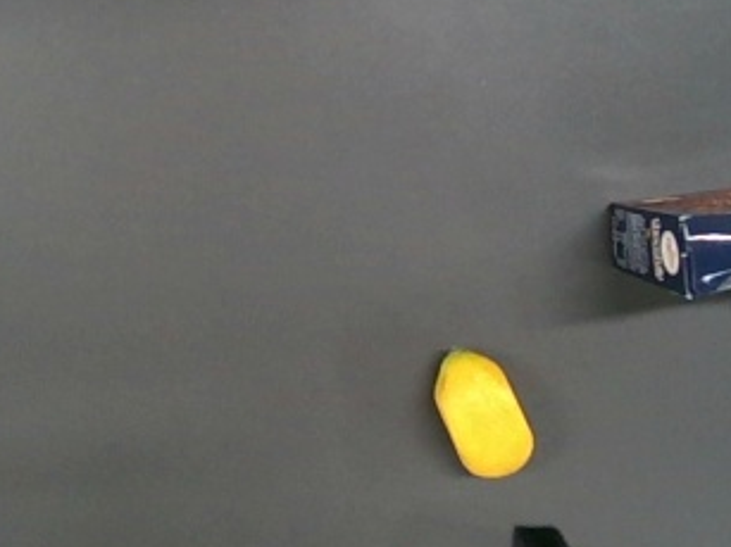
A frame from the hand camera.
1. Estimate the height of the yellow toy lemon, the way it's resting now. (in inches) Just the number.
1.9
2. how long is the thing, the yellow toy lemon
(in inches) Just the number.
3.3
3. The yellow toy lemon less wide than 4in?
Yes
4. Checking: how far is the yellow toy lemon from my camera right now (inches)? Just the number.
22.1
